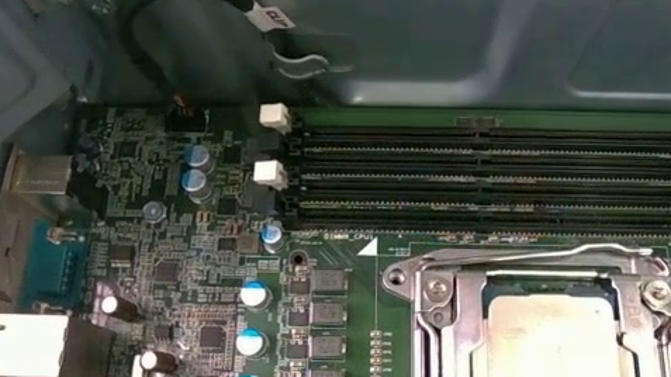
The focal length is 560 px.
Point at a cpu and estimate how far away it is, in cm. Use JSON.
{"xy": [552, 367], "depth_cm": 16.5}
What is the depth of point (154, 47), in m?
0.17
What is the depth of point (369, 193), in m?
0.19
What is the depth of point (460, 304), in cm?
17.3
